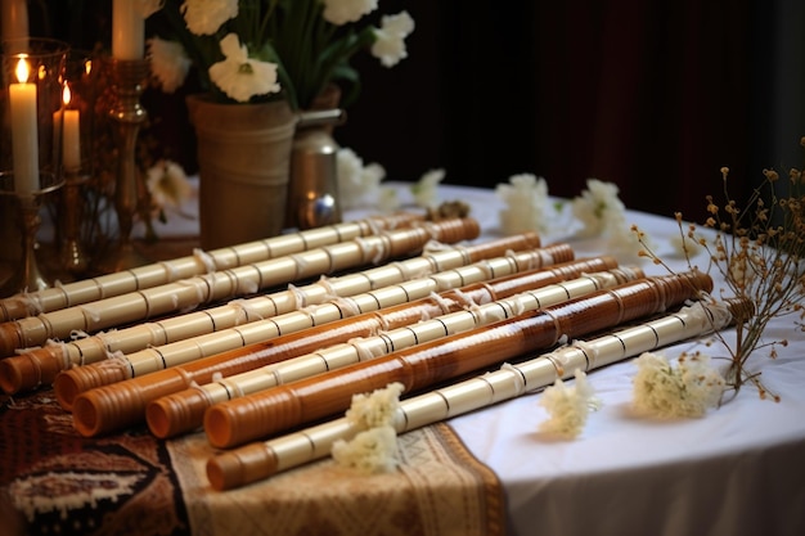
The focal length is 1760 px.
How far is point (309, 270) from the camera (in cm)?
174.9
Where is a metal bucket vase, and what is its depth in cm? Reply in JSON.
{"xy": [242, 169], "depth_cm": 183.7}
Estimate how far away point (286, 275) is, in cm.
172.7
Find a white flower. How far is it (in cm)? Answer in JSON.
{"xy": [675, 386], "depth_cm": 147.1}
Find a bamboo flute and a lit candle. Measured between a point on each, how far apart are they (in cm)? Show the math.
Bamboo flute: pixel (302, 342), depth ≈ 154.2 cm
Lit candle: pixel (25, 131), depth ≈ 163.2 cm
Gap in the image plane ≈ 32.5 cm
Depth gap = 163.2 − 154.2 = 9.0 cm
Distance = √(gap in the image plane² + depth gap²) = √(32.5² + 9.0²) = 33.7 cm
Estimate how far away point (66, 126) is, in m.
1.71
